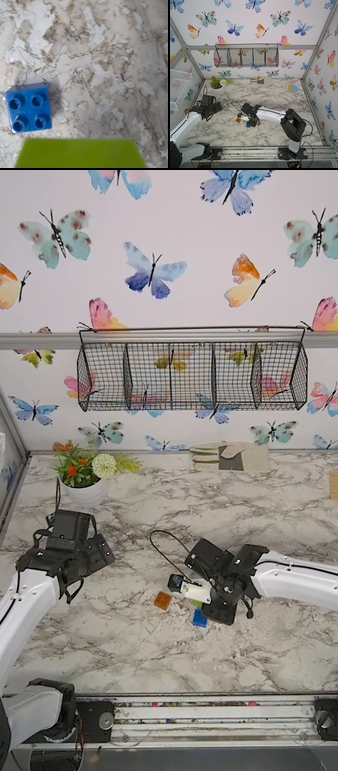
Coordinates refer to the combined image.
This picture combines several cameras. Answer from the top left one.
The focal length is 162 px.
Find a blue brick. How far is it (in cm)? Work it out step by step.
Pixel: (28, 107)
Edge pixels: (7, 110), (50, 105)
Apparent span = sqrt((50 - 7)^2 + (110 - 105)^2) = 43 px
Actual span ≈ 3.2 cm
Distance from the camera = focal length * actual span / apparent span = 162 * 3.2 / 43 = 12.1 cm
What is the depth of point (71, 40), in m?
0.13
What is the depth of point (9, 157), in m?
0.15
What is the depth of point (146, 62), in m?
0.14
